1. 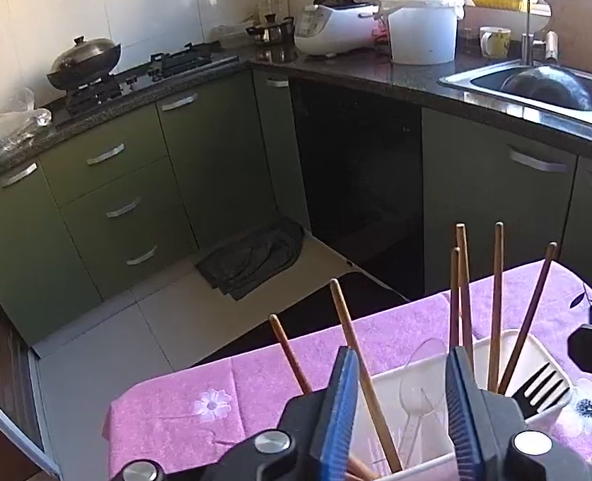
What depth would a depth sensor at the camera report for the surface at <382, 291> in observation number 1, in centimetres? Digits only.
153
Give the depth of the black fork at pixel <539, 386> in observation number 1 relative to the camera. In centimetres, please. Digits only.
21
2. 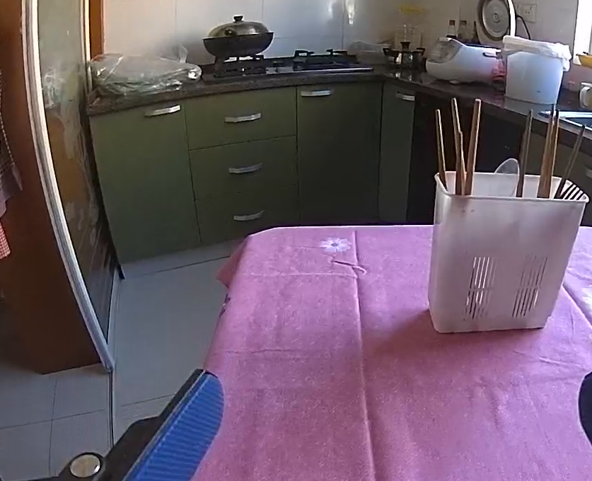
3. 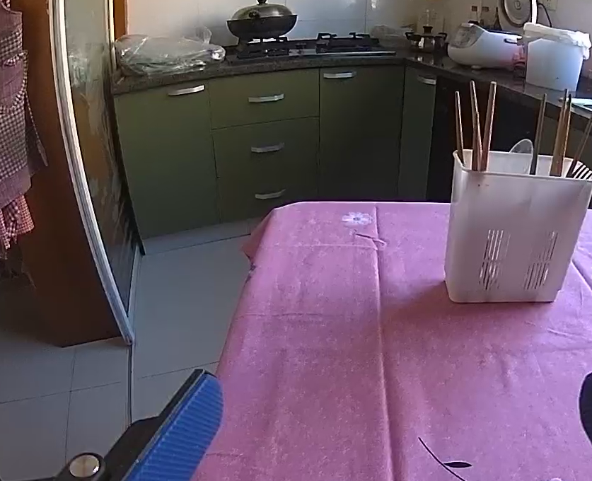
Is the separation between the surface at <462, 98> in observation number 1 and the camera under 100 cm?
yes
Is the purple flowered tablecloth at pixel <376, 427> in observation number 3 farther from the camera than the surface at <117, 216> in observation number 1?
no
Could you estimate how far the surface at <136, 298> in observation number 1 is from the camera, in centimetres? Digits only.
178
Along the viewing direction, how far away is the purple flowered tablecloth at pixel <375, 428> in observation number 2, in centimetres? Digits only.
33
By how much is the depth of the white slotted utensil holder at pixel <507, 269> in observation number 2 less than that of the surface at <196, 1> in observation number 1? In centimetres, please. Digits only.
148
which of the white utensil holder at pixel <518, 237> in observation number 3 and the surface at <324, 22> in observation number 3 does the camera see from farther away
surface at <324, 22> in observation number 3
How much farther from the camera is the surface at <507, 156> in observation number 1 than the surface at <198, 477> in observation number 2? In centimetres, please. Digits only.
49
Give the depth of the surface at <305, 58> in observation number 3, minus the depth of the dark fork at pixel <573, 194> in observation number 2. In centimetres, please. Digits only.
135
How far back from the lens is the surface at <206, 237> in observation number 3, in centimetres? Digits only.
206
